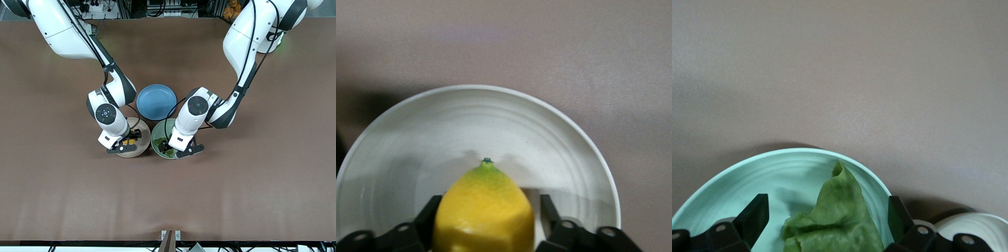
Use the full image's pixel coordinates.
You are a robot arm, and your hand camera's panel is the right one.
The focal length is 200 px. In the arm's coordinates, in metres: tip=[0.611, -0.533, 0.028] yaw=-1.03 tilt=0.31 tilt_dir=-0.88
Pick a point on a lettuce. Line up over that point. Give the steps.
Lettuce: pixel (835, 210)
Going straight down, the gripper lands at: (828, 204)
Gap right in the image: about 0.006 m
Gap up in the image: about -0.006 m
Image right, in the arm's axes = (cos(yaw), sin(yaw)) = (cos(-1.03), sin(-1.03)) = (0.515, -0.857)
Image up, in the arm's axes = (-sin(yaw), cos(yaw)) = (0.857, 0.515)
Move = gap right * image right + gap up * image up = 0.006 * (0.515, -0.857) + (-0.006) * (0.857, 0.515) = (-0.002, -0.008) m
Target = tip + move = (0.611, -0.533) + (-0.002, -0.008) = (0.609, -0.541) m
Length of the move = sqrt((-0.002)^2 + (-0.008)^2) = 0.008 m
Lined up already (within 0.02 m)? 0.008 < 0.02, so yes
